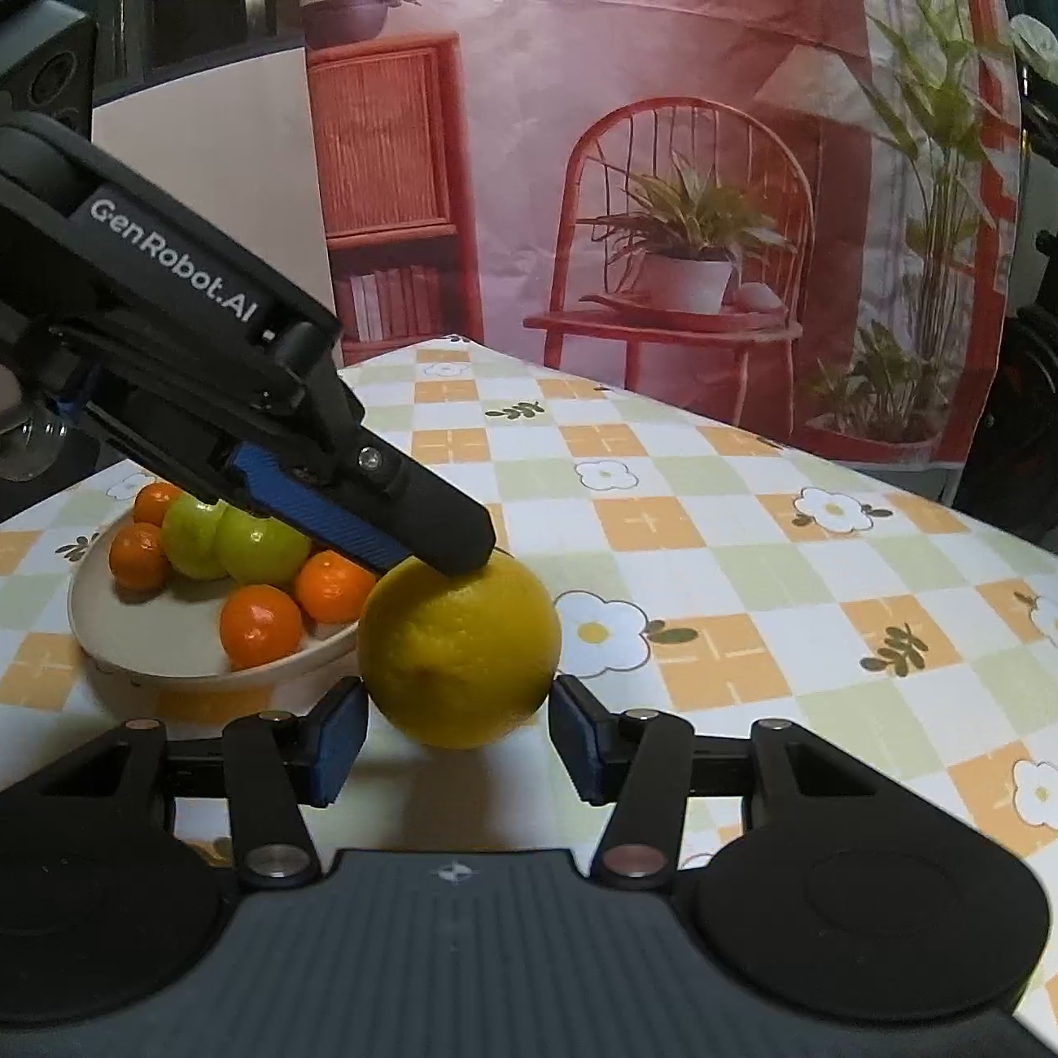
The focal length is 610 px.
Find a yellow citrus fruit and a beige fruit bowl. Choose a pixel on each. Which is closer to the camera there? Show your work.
Yellow citrus fruit: at (456, 659), depth ≈ 12.7 cm
Beige fruit bowl: at (162, 640), depth ≈ 26.7 cm
Depths: 12.7 < 26.7
Closer: yellow citrus fruit
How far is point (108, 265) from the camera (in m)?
0.072
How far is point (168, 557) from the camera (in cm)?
28.3
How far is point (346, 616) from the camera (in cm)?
25.9
